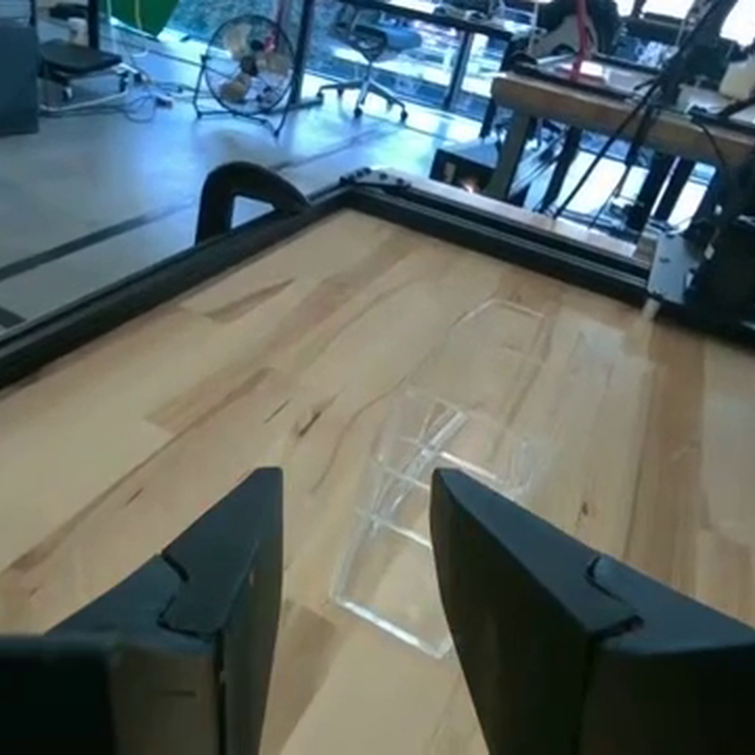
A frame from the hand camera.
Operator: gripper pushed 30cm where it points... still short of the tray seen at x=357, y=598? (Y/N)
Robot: N
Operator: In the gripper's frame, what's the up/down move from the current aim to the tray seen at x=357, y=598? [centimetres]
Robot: 13.3cm down
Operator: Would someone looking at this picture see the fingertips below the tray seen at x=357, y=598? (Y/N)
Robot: N
